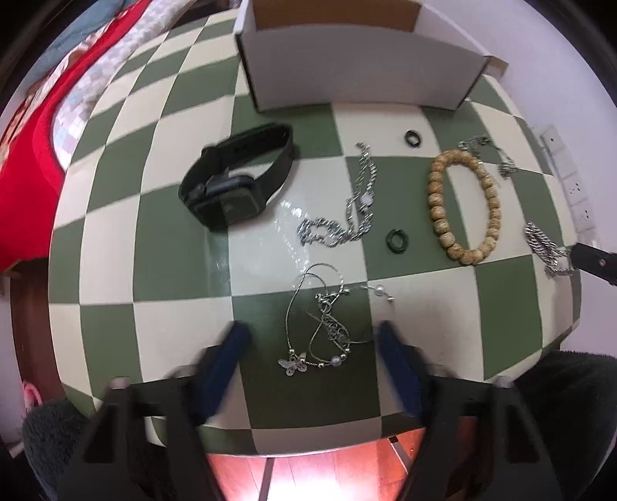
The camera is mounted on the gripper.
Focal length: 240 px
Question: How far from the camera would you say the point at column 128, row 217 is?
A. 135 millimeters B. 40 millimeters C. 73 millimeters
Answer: A

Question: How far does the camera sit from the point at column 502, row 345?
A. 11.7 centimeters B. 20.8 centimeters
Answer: A

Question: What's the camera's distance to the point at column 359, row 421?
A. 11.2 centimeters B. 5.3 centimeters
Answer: A

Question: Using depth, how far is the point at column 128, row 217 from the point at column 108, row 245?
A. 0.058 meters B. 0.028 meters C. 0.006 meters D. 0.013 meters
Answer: B

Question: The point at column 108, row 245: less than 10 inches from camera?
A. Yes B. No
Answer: A

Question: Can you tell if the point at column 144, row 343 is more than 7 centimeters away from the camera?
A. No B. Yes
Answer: B

